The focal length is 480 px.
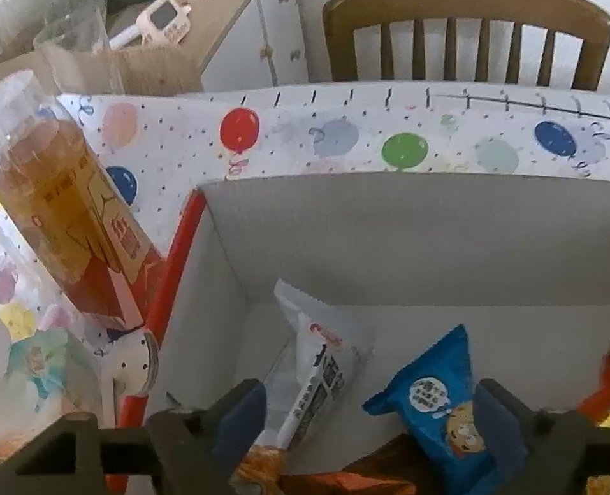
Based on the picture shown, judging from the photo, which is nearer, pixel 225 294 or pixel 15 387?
pixel 15 387

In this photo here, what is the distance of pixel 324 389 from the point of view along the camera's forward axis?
22.8 centimetres

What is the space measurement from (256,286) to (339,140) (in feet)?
0.579

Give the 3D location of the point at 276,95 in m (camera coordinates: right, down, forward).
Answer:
(-0.033, -0.158, 0.479)

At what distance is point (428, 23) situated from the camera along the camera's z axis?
2.240 feet

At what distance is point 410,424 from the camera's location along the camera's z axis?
217 millimetres

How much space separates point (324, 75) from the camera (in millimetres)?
1072

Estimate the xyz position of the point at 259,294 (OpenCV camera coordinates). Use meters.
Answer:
(-0.029, 0.030, 0.302)

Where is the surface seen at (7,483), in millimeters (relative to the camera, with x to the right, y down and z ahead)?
(-52, 38, 62)

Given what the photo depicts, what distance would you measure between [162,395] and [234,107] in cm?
31.0

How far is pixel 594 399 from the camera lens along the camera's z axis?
7.19 inches

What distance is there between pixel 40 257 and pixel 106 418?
104 mm

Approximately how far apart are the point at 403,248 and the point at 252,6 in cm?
58.5

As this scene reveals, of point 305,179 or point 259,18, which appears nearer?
point 305,179

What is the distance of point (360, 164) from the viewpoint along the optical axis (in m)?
0.391

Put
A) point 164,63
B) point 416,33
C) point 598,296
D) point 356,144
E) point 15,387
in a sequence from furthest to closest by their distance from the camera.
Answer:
1. point 416,33
2. point 164,63
3. point 356,144
4. point 598,296
5. point 15,387

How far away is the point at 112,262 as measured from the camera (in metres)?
0.277

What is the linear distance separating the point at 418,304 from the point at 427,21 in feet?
1.868

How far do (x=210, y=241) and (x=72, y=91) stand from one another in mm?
308

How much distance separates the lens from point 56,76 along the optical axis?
1.360 ft

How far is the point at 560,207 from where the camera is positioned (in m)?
0.214

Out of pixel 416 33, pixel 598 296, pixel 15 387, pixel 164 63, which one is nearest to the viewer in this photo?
pixel 15 387
